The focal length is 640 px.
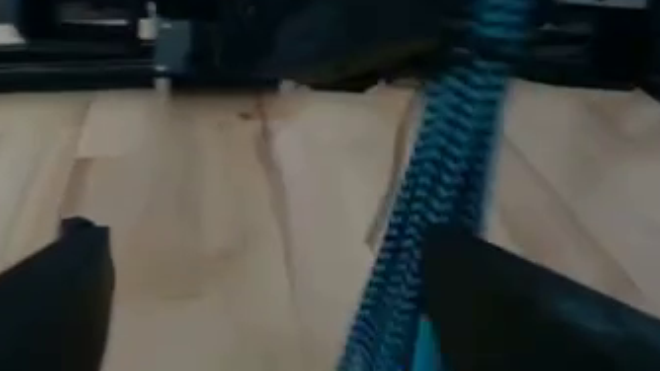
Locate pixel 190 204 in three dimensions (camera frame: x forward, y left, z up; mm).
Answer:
(404, 90, -12)

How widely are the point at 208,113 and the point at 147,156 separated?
0.266 ft

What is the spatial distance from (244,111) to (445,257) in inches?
16.97

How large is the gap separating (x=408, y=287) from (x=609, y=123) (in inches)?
18.65

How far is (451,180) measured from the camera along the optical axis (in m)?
0.11

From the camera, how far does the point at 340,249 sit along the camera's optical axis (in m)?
0.38

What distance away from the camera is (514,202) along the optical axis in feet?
1.43

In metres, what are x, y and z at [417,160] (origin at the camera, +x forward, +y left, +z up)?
(0.117, -0.015, 0.005)

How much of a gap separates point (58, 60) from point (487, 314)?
54.3 centimetres

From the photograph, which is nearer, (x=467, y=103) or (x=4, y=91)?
(x=467, y=103)

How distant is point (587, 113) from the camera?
554 mm

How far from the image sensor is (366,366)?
125 millimetres

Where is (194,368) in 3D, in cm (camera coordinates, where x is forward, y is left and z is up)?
(29.7, 6.4, -8.5)

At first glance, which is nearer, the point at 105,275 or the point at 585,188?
the point at 105,275

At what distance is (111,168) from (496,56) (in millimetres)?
372

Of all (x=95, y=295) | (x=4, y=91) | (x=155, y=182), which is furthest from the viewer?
(x=4, y=91)

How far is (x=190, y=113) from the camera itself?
51.1cm

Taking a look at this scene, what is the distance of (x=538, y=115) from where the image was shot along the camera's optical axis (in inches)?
21.46

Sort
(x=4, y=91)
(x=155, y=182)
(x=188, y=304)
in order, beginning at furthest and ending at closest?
(x=4, y=91) > (x=155, y=182) > (x=188, y=304)

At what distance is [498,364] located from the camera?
91mm

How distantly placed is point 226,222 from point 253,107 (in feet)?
0.52

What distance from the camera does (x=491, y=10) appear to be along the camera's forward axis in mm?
105

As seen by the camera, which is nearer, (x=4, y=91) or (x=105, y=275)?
(x=105, y=275)
